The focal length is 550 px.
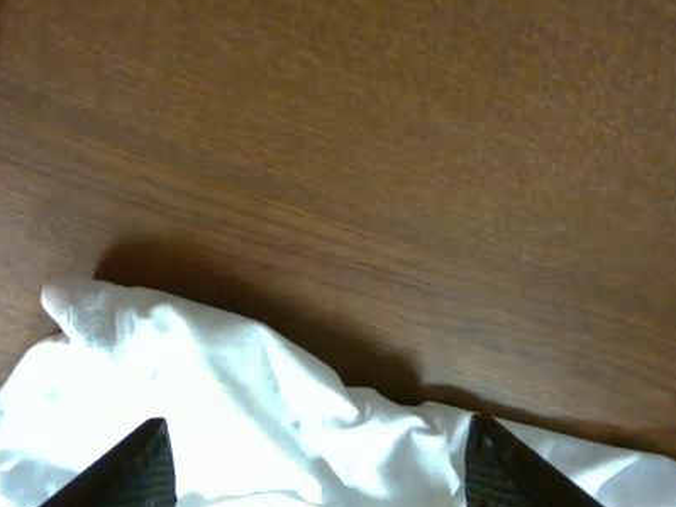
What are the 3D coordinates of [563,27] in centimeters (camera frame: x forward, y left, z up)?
(24.4, -10.0, 10.0)

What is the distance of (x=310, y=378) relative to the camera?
248mm

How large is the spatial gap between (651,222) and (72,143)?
10.75 inches

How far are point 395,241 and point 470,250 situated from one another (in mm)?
36

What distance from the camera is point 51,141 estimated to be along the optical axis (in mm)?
239

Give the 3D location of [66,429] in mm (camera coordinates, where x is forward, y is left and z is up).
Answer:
(257, 129, -84)

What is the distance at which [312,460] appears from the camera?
0.853 ft

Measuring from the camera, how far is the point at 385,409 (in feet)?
0.862

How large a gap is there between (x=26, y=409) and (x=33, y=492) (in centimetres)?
4.2

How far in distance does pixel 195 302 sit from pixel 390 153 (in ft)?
0.363

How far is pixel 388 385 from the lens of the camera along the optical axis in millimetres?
277

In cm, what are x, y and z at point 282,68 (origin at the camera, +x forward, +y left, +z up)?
(24.0, 2.5, 8.1)

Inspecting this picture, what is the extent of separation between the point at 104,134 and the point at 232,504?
0.184 m

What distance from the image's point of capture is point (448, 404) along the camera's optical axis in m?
0.281

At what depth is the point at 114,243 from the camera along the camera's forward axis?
25.1 cm

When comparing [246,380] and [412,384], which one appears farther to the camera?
[412,384]

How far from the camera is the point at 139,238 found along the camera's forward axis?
25.2 cm

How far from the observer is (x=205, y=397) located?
0.244 meters

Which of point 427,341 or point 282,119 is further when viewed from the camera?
point 427,341

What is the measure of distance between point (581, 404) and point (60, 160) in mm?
281

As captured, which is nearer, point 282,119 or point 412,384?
point 282,119
